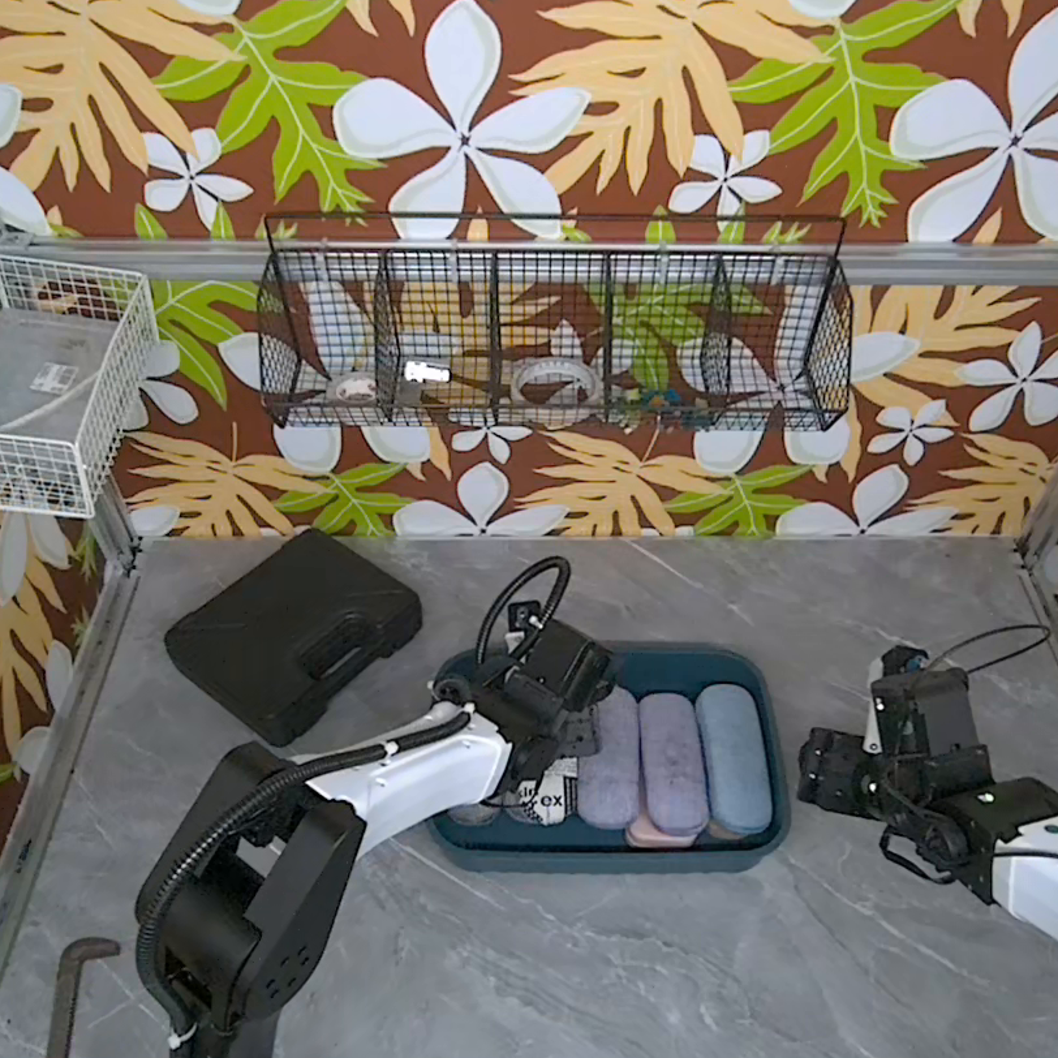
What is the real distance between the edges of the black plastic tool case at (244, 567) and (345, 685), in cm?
19.0
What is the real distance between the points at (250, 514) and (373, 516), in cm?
15.7
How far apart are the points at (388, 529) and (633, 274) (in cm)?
47.9
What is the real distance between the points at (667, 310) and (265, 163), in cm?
41.1
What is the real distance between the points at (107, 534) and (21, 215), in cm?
41.4
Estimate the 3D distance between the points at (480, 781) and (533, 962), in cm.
30.1
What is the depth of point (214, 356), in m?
1.052
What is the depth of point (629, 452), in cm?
116.7
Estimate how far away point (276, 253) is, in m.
0.921
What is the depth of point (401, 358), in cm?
100.8
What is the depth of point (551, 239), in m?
0.950
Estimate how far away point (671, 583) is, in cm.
119.7
